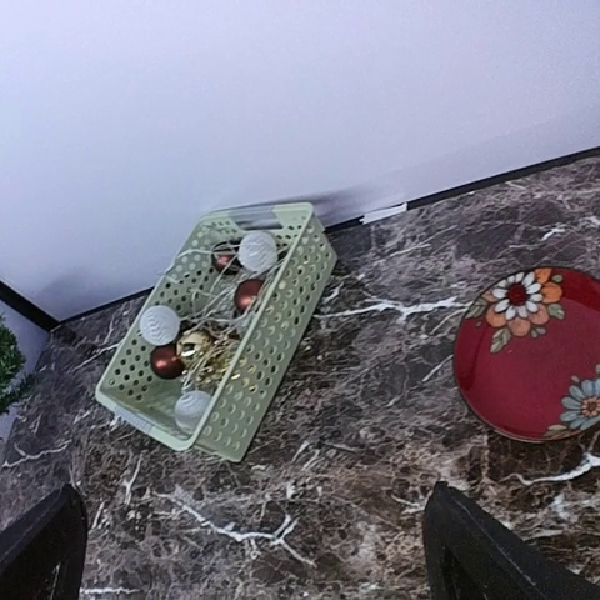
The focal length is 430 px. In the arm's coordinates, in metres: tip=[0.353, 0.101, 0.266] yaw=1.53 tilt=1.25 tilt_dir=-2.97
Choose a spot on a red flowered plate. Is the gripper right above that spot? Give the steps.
Red flowered plate: pixel (544, 350)
Going straight down, the gripper lands at: (448, 568)
Gap right in the image ≈ 0.120 m
Gap up in the image ≈ 0.144 m
Image right, in the arm's axes = (cos(yaw), sin(yaw)) = (cos(1.53), sin(1.53)) = (0.041, 0.999)
Image up, in the arm's axes = (-sin(yaw), cos(yaw)) = (-0.999, 0.041)
Move = gap right × image right + gap up × image up = 0.120 × (0.041, 0.999) + 0.144 × (-0.999, 0.041) = (-0.139, 0.126) m
Goal = tip + move = (0.353, 0.101) + (-0.139, 0.126) = (0.214, 0.227) m
Length of the move = √((-0.139)² + 0.126²) = 0.188 m
Lined up (within 0.02 m)? 0.188 ≥ 0.02, so no
